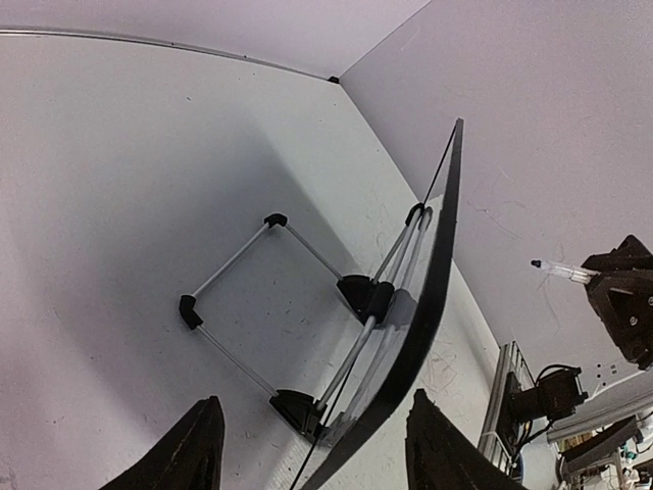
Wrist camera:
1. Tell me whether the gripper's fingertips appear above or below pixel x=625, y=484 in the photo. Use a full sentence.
The gripper's fingertips appear above pixel x=625, y=484 in the photo.
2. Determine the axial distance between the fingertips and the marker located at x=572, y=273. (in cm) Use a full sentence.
In the pointing direction, the distance still to close between the jaws and the marker located at x=572, y=273 is 9.3 centimetres.
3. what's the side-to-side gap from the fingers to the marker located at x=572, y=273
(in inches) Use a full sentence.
I need to move sideways to line up with the marker located at x=572, y=273, and the move is 6.4 inches right.
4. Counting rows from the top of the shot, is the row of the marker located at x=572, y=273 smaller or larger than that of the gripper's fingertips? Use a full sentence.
The row number is smaller for the marker located at x=572, y=273.
